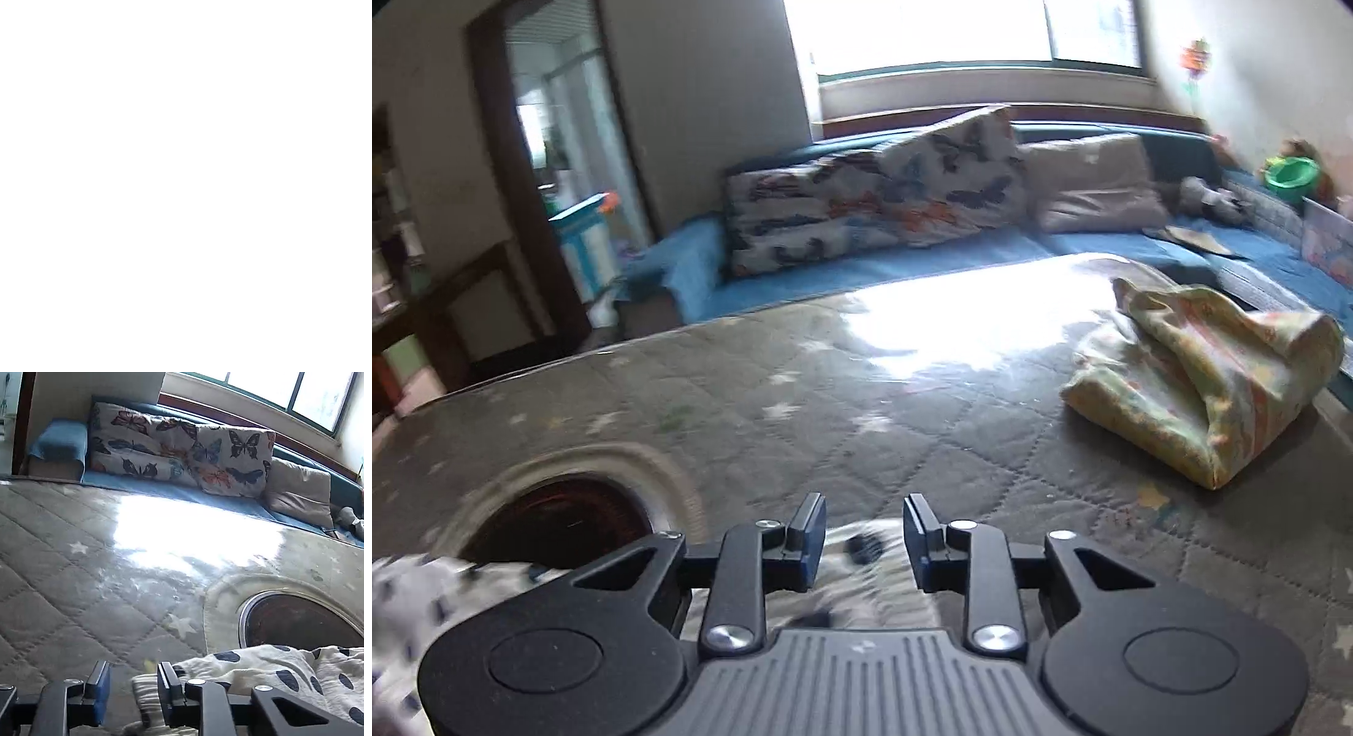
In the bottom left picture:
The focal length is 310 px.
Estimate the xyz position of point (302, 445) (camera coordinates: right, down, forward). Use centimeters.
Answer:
(100.7, -90.7, 229.7)

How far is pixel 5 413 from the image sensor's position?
3054mm

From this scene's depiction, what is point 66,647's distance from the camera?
0.203 metres

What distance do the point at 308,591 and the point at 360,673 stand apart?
0.144m

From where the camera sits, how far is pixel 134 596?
0.276m

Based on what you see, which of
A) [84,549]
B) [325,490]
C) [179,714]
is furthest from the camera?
[325,490]

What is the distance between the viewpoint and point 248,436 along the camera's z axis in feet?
5.813

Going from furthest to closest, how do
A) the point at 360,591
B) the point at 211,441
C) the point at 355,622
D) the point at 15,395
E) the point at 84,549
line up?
the point at 15,395 → the point at 211,441 → the point at 360,591 → the point at 355,622 → the point at 84,549

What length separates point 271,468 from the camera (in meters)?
1.891

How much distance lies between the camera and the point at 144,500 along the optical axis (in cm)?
46.8

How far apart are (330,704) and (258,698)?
0.639 feet

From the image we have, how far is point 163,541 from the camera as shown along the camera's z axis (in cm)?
38.0

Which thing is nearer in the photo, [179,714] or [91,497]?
[179,714]

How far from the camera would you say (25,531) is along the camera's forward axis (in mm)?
307

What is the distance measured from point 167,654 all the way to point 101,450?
1.428 m

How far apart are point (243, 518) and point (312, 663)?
13.04 inches

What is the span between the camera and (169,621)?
0.263 meters

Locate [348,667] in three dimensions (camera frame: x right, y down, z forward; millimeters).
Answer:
(185, 112, 282)

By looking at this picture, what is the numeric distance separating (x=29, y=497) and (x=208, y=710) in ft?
1.255

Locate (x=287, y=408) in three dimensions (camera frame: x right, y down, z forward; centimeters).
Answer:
(104.3, -140.1, 260.0)

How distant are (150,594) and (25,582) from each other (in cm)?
11.6

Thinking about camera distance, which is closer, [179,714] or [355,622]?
[179,714]

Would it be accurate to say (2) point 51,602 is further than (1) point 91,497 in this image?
No
